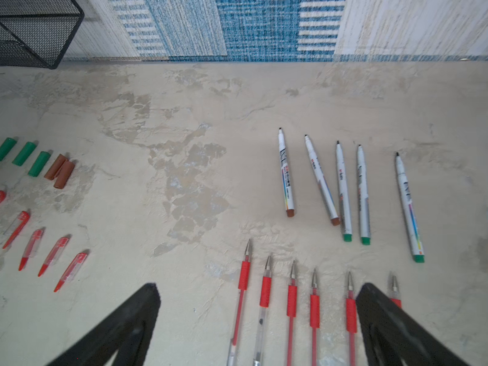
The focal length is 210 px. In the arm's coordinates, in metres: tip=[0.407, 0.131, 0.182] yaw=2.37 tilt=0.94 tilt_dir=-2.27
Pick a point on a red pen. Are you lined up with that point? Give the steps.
Red pen: pixel (75, 264)
Going straight down, the gripper lands at: (272, 296)
Error right in the image ≈ -0.266 m
Error up in the image ≈ 0.031 m
Image right, in the arm's axes = (cos(yaw), sin(yaw)) = (cos(2.37), sin(2.37)) = (-0.717, 0.697)
Image up, in the arm's axes = (-sin(yaw), cos(yaw)) = (-0.697, -0.717)
Move = error right * image right + error up * image up = -0.266 * (-0.717, 0.697) + 0.031 * (-0.697, -0.717) = (0.169, -0.208) m
New position = tip + move = (0.407, 0.131) + (0.169, -0.208) = (0.576, -0.077) m
Distance to move = sqrt(0.169^2 + (-0.208)^2) = 0.268 m
Lined up (within 0.02 m)? 0.268 >= 0.02, so no
